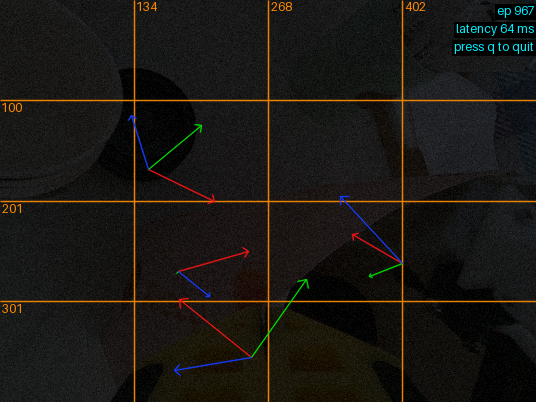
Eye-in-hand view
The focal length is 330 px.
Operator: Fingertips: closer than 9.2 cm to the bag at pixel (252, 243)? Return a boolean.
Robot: True
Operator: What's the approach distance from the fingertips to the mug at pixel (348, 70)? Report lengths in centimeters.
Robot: Approximately 31.4 cm.
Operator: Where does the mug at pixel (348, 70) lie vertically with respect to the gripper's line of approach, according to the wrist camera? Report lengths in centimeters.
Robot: Up: 4.5 cm.
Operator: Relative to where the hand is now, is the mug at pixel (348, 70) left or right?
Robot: Right.
